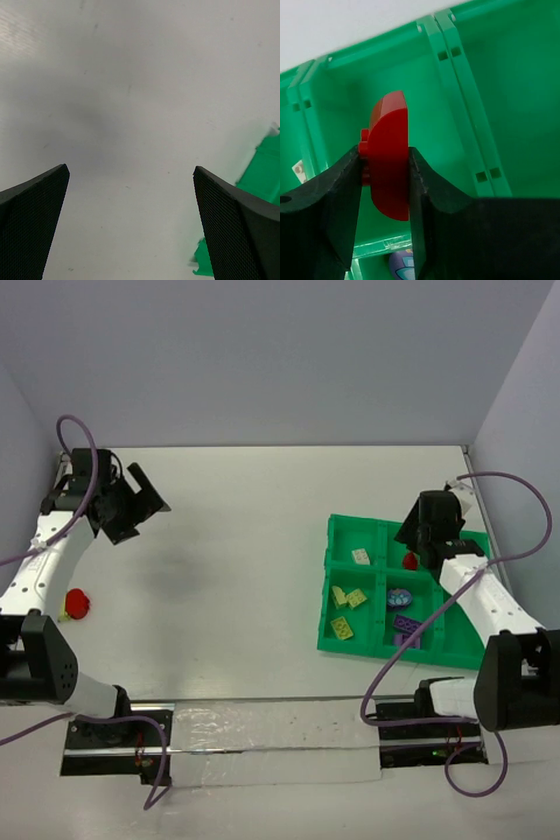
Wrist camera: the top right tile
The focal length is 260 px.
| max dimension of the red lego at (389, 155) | 0.06m. |
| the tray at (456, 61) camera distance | 0.18m. |
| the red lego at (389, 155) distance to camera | 0.13m. |
